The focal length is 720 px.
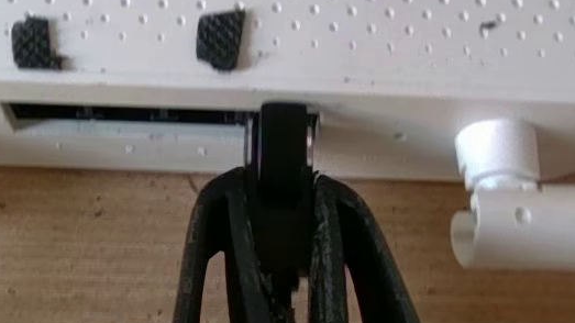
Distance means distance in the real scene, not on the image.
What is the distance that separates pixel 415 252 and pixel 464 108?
3.5 centimetres

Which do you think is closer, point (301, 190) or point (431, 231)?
point (301, 190)

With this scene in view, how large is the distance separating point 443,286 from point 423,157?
2.6 centimetres

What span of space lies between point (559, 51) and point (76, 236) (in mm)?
94

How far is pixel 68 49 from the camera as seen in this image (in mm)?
116

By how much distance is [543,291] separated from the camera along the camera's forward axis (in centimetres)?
14.5

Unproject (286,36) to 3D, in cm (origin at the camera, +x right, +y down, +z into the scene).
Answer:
(-0.1, -2.0, 12.1)

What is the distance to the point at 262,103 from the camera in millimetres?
122

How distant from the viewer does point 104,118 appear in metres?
0.130

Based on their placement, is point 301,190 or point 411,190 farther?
point 411,190

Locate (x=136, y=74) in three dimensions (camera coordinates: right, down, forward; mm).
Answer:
(-25, -14, 116)

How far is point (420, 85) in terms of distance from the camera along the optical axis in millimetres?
122

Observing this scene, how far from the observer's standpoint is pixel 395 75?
0.121 meters

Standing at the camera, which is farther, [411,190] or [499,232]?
[411,190]

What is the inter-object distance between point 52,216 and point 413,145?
72mm

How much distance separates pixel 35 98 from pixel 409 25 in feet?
0.210

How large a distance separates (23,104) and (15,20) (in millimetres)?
17

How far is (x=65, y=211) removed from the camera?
0.141 metres

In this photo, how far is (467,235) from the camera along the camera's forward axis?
12.6cm

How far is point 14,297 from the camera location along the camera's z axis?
0.133 m

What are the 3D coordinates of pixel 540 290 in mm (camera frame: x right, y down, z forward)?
(50, 26, 145)
